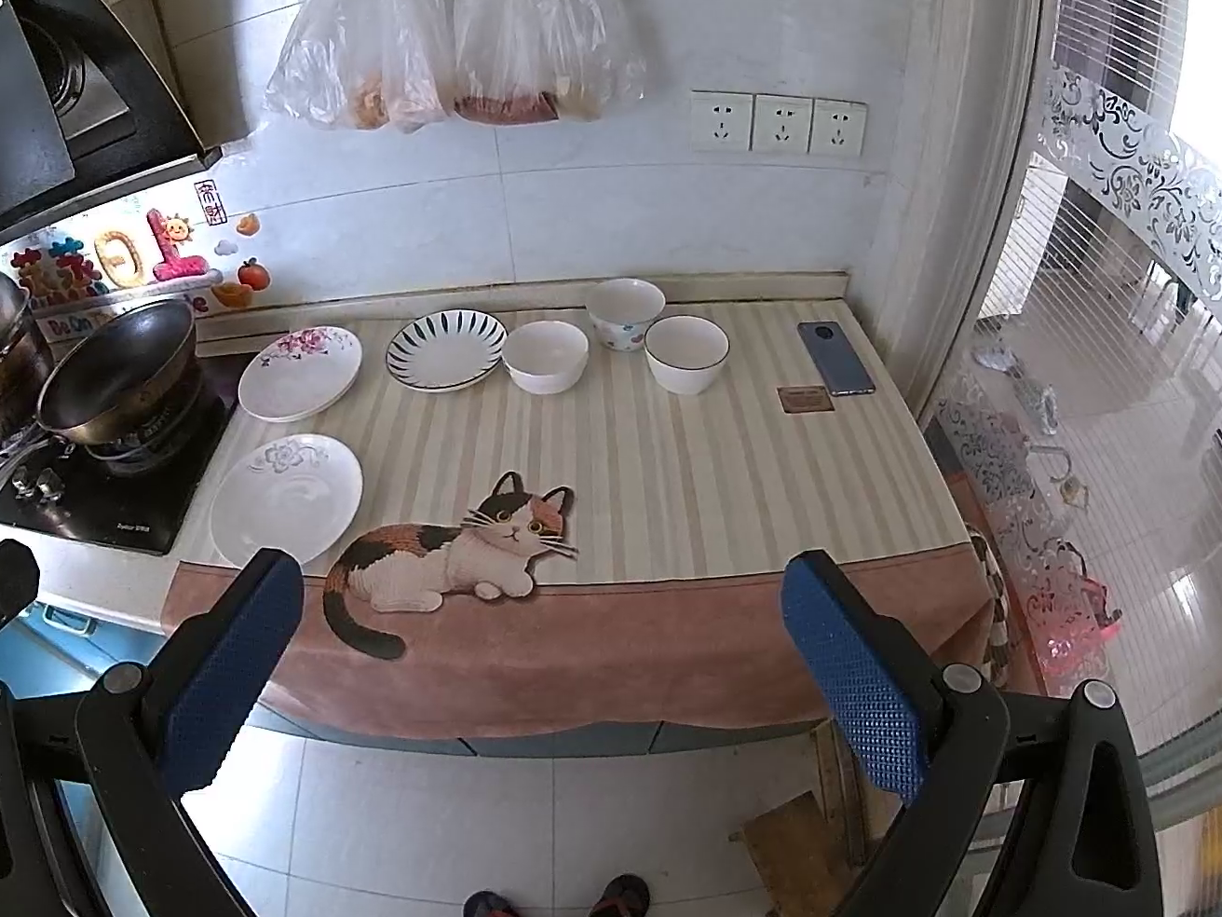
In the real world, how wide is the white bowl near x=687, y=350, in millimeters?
about 114 mm
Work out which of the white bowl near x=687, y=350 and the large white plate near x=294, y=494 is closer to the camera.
the large white plate
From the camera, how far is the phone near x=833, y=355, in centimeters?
about 77.5 cm
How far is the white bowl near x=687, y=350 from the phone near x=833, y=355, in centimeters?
about 22.4 cm
